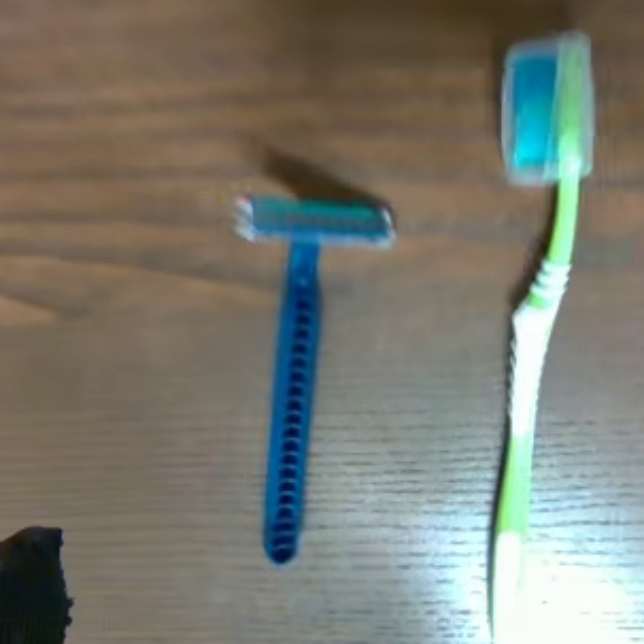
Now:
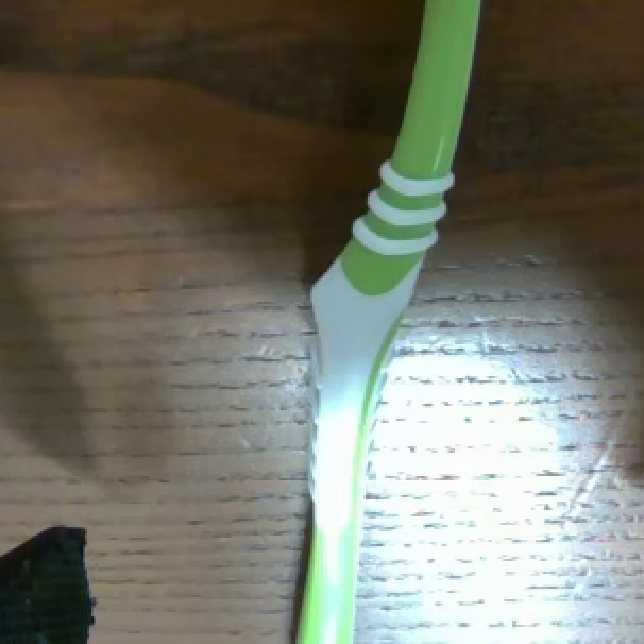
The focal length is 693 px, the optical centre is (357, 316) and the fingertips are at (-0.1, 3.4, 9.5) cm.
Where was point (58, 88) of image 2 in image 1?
[409, 239]
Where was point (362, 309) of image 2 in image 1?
[535, 321]
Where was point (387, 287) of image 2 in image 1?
[545, 311]
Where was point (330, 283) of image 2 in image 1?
[521, 311]
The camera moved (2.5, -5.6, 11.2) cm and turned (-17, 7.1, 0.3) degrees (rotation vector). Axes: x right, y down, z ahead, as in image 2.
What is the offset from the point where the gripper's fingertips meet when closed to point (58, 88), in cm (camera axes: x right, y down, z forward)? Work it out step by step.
Same point in image 1: (409, 239)
Lens distortion: small
With the camera's turn undone = (409, 239) rotated by (17, -7.1, -0.3) degrees = (322, 17)
Shift in x = 322 − 58 = 264 px
Pixels from centre = 322 − 357 = -35 px
Depth = (focal length × move right − pixels from centre × move ahead) ÷ shift = (693 × 2.5 − (-35) × 11.2) ÷ 264 = (1732.5 − (-392)) ÷ 264 = 2124.5 ÷ 264 = 8.0 cm
Right of the camera = (x − centre x) × depth ÷ focal length = (58 − 357) × 8.0 ÷ 693 = -3.5 cm
Down from the camera = (y − centre y) × depth ÷ focal length = (88 − 316) × 8.0 ÷ 693 = -2.6 cm
Offset = (right, down, depth) − fingertips = (-3.5, -2.6, 8.0) − (-0.1, 3.4, 9.5) = (-3.4, -6.0, -1.5) cm
Would closing now pinch that exact spot? no
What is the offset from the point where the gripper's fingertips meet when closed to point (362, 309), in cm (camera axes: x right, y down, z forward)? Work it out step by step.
Same point in image 1: (535, 321)
Lens distortion: small
With the camera's turn undone = (535, 321) rotated by (17, -7.1, -0.3) degrees = (450, 111)
Shift in y = 111 − 309 = -198 px
Pixels from centre = 111 − 316 = -205 px
Depth = (focal length × move down − pixels from centre × move ahead) ÷ shift = (693 × (-5.6) − (-205) × 11.2) ÷ (-198) = (-3880.8 − (-2296)) ÷ (-198) = -1584.8 ÷ (-198) = 8.0 cm
Right of the camera = (x − centre x) × depth ÷ focal length = (362 − 357) × 8.0 ÷ 693 = 0.1 cm
Down from the camera = (y − centre y) × depth ÷ focal length = (309 − 316) × 8.0 ÷ 693 = -0.1 cm
Offset = (right, down, depth) − fingertips = (0.1, -0.1, 8.0) − (-0.1, 3.4, 9.5) = (0.2, -3.5, -1.5) cm
Would closing now pinch that exact spot? no
